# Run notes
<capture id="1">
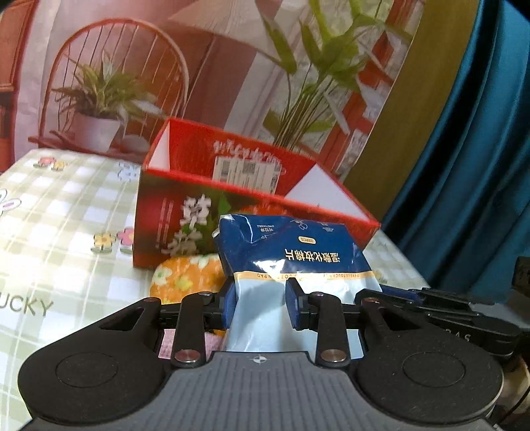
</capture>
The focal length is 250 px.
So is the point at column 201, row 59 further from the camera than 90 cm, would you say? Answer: Nope
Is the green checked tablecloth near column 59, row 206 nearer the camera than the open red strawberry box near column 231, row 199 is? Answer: Nope
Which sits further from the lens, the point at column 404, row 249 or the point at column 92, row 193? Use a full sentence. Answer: In terms of distance to the camera, between the point at column 92, row 193 and the point at column 404, row 249 the larger belongs to the point at column 404, row 249.
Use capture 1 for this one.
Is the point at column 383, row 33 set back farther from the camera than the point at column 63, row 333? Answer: Yep
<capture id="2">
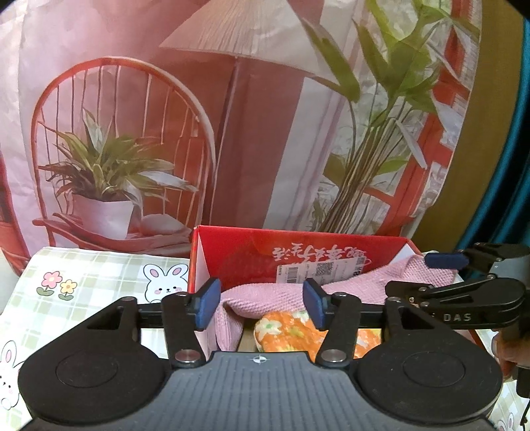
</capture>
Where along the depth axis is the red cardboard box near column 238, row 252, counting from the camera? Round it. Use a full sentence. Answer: The red cardboard box near column 238, row 252 is at a depth of 28 cm.
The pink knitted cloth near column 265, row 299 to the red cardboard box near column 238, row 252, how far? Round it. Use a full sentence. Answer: The red cardboard box near column 238, row 252 lies at a distance from the pink knitted cloth near column 265, row 299 of about 6 cm.
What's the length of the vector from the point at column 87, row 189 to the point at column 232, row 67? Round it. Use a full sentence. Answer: The point at column 232, row 67 lies at a distance from the point at column 87, row 189 of about 33 cm.
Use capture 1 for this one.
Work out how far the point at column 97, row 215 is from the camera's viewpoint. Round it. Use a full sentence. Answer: The point at column 97, row 215 is at a depth of 30 cm.
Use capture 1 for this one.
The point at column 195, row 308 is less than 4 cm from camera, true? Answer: Nope
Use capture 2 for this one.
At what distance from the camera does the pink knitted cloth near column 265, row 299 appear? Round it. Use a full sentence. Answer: The pink knitted cloth near column 265, row 299 lies at roughly 27 cm from the camera.
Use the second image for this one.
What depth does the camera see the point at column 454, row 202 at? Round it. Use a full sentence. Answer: Measured from the camera, the point at column 454, row 202 is 51 cm away.
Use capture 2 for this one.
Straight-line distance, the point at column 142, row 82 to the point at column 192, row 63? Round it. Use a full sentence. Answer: The point at column 192, row 63 lies at a distance from the point at column 142, row 82 of about 8 cm.
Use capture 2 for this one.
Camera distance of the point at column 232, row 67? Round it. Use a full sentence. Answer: The depth of the point at column 232, row 67 is 30 cm.
